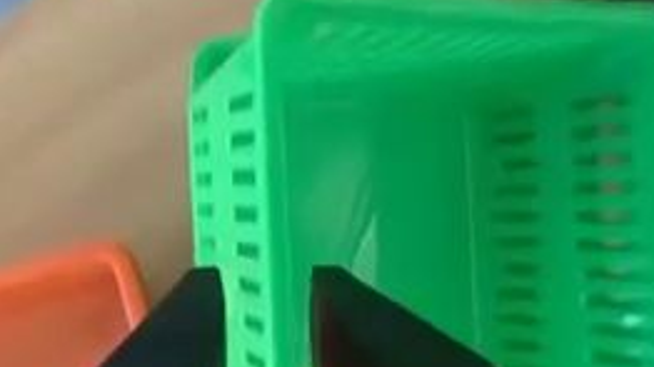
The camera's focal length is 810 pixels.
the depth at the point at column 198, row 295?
Approx. 9.3 cm
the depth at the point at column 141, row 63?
Approx. 25.4 cm
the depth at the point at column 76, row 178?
Approx. 25.3 cm
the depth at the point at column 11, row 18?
Approx. 25.3 cm
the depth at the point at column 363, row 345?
Approx. 8.3 cm
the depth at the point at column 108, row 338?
Approx. 25.0 cm
